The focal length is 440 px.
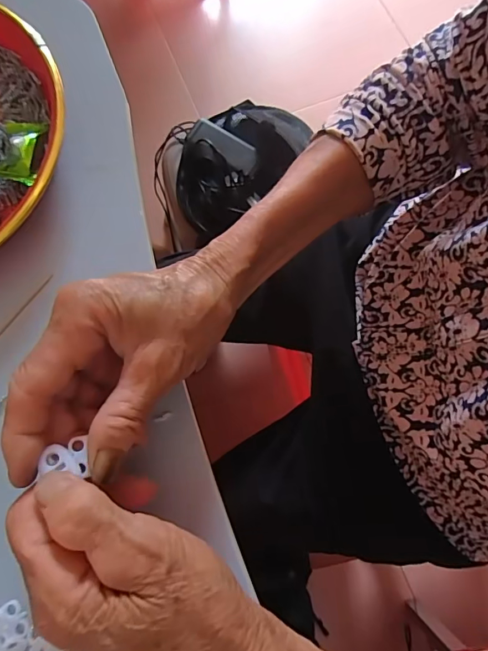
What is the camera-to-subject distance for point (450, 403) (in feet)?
0.983

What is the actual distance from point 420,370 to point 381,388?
3.4cm

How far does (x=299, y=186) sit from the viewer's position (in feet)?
0.834

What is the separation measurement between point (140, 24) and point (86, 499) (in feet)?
5.247

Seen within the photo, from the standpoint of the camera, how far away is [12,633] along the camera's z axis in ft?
0.731

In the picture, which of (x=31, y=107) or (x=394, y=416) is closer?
(x=31, y=107)

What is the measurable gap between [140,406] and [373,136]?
21.3 cm

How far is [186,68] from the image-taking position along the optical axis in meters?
1.359

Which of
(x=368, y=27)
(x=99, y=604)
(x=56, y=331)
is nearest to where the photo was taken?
(x=99, y=604)

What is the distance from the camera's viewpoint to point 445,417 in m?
0.300

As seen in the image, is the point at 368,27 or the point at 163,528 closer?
the point at 163,528

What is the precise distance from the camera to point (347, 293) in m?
0.530

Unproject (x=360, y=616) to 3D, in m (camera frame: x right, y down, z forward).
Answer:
(0.228, 0.570, 0.899)

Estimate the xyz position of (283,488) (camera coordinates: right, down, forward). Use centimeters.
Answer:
(4.3, 17.7, 48.9)

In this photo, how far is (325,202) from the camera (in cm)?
26.9

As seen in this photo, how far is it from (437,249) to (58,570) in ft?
0.919

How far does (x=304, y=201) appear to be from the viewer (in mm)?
256

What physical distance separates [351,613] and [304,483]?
1.936 ft

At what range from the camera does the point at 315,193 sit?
0.856ft

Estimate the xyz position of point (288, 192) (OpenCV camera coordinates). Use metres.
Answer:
(0.025, -0.077, 0.252)

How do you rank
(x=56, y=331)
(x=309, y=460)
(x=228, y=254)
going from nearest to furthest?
(x=56, y=331)
(x=228, y=254)
(x=309, y=460)

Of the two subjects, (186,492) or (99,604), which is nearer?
(99,604)

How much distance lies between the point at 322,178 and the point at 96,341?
0.162m
